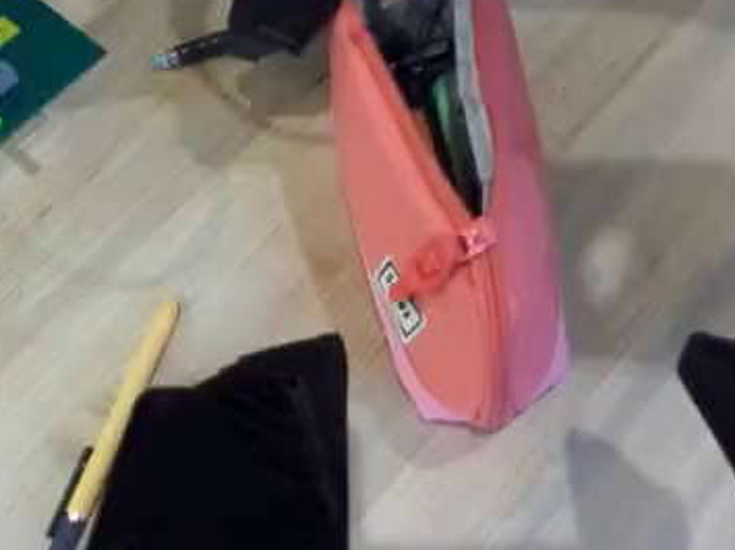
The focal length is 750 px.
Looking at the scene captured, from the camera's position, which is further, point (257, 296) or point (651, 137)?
point (651, 137)

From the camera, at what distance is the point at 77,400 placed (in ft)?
1.201

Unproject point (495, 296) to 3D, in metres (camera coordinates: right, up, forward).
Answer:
(0.050, -0.009, 0.295)

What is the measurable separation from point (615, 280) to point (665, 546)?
0.429ft

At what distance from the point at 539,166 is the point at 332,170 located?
12.0 centimetres

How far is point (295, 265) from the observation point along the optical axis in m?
0.396

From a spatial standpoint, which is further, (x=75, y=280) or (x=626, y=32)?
(x=626, y=32)

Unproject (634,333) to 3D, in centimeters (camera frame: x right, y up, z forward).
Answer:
(13.3, -3.0, 38.0)

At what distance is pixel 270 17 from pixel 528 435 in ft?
0.757

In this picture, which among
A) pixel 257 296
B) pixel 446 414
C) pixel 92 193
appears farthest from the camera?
pixel 92 193

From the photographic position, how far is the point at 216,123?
0.432 m

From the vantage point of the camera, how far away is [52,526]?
0.335 m

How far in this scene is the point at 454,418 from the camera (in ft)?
1.131

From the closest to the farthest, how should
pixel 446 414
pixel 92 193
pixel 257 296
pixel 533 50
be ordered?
pixel 446 414
pixel 257 296
pixel 92 193
pixel 533 50

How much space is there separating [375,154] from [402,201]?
3.1 centimetres

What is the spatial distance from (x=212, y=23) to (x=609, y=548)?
14.37 inches

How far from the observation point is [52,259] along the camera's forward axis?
0.397m

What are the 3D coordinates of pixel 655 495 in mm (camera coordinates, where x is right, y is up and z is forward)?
(132, -102, 348)

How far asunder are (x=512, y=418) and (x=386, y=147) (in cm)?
14.2

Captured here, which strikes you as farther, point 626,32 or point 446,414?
point 626,32

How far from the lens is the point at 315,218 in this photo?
16.02 inches

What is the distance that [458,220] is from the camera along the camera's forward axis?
301 mm

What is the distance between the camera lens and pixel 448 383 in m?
0.328
